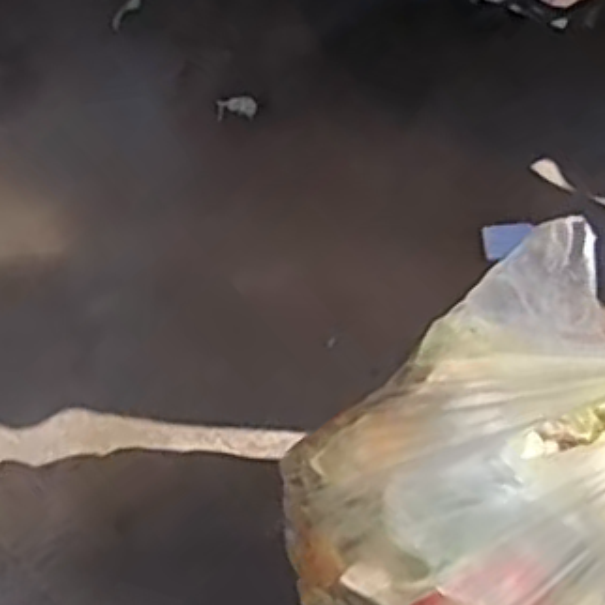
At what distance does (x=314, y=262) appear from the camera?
5.874ft

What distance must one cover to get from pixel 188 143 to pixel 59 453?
0.590m

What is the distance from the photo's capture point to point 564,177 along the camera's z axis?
1.741 metres

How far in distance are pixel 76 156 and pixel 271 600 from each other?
0.776 metres

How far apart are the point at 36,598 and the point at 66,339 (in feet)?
1.289

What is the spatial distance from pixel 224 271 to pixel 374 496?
2.397ft

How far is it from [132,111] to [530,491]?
106.8cm

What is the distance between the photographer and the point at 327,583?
1.213 m

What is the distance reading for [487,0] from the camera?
1094 mm

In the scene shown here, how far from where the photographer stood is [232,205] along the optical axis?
5.858ft

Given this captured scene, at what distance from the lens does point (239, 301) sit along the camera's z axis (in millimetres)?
1759

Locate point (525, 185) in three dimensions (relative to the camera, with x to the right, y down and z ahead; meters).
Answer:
(0.361, -0.194, 1.817)

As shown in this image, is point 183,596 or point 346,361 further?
point 346,361

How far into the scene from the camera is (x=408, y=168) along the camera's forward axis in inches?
72.04

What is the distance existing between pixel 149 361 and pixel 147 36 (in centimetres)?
55.9

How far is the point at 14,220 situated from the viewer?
1.616 meters

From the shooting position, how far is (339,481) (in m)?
1.157

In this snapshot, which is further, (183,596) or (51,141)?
(51,141)

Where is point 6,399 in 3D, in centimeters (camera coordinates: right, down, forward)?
(-44.6, 14.6, 154.4)

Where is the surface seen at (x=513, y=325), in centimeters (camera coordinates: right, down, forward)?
(20.4, 2.3, 107.9)
